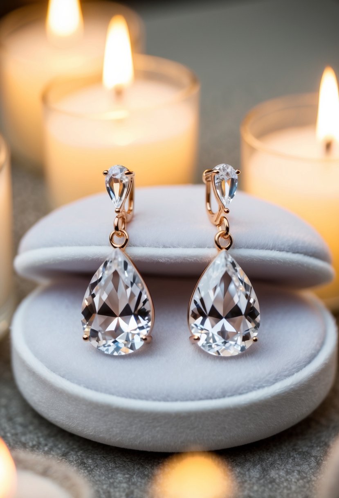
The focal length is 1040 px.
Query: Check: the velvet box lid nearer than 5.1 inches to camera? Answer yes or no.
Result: no
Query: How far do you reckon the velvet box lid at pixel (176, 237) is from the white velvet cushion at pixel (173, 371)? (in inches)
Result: 1.2 inches
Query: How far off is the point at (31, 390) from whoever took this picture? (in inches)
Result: 9.9 inches
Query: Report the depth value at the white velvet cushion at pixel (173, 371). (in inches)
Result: 9.4 inches
